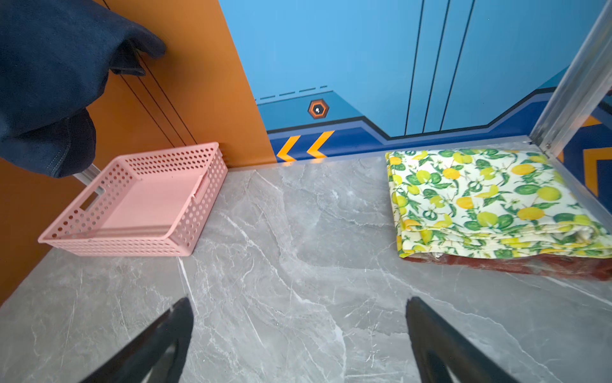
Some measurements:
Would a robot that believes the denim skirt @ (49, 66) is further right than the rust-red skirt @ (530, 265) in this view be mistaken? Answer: Yes
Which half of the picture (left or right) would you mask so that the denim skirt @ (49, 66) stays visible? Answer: Right
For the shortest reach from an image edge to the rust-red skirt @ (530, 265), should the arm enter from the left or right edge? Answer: Right
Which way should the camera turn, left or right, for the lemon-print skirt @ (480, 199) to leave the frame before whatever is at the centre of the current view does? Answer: Left
